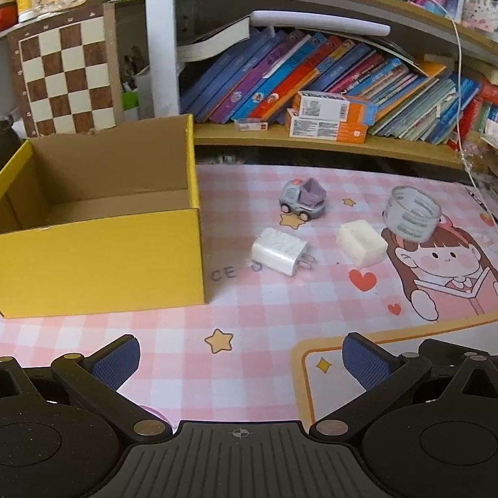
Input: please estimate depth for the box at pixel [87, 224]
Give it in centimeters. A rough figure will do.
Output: I'd say 22cm.
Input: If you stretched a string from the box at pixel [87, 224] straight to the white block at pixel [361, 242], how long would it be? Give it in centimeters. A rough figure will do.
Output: roughly 29cm
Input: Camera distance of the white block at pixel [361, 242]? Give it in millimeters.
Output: 344mm from the camera.
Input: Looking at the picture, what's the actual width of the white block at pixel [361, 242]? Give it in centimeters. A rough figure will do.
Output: Probably around 6cm.
